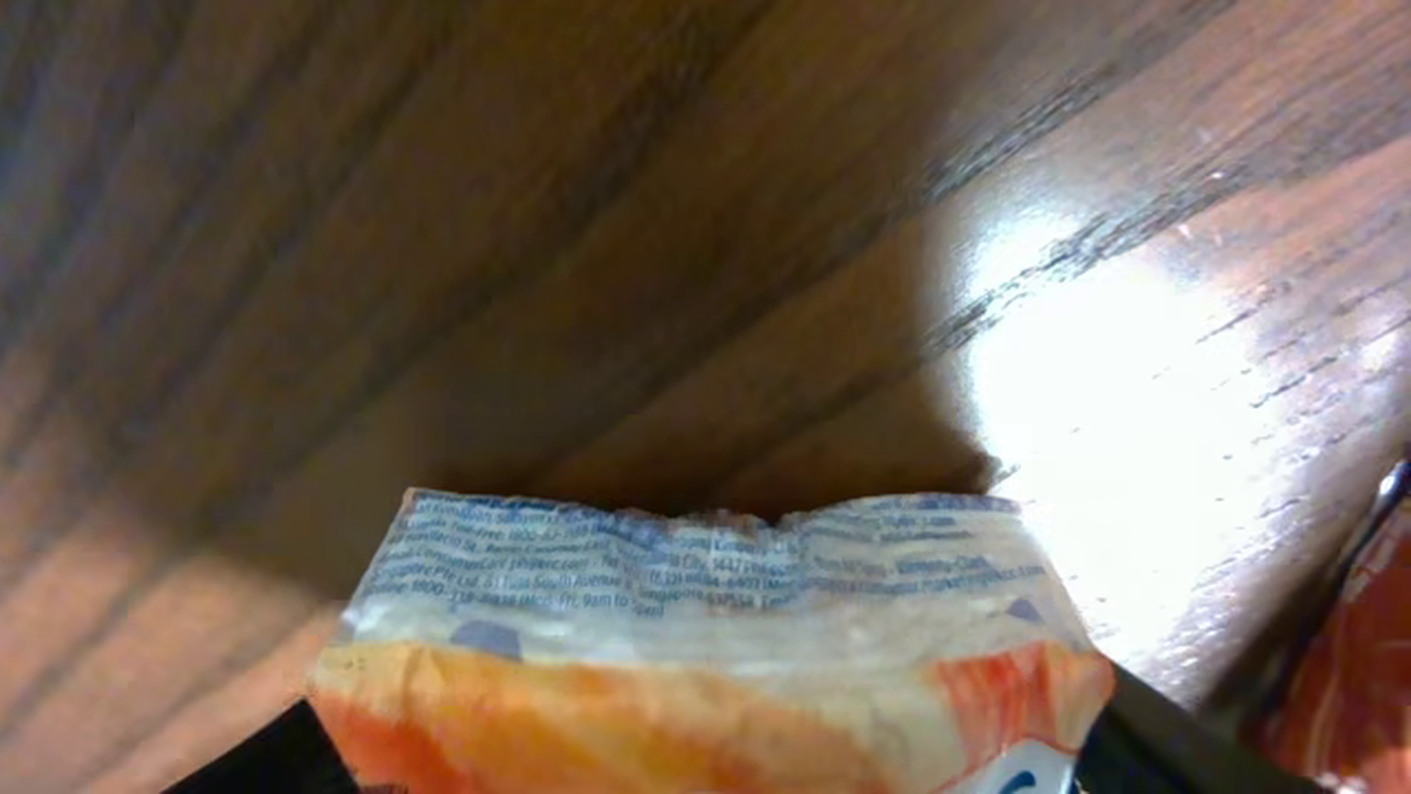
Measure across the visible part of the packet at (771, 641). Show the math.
Actual span ≈ 6.7 cm
Endpoints: (342, 641), (1090, 641)
Span in the image = 1090 - 342 = 748 px
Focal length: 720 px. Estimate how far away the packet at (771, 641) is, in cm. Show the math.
Depth = focal length * actual span / span in the image = 720 * 6.7 / 748 = 6.4 cm
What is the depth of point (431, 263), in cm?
6.5
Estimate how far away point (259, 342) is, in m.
0.069
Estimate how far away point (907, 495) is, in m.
0.081
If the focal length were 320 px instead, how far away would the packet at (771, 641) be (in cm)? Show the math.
Depth = focal length * actual span / span in the image = 320 * 6.7 / 748 = 2.9 cm
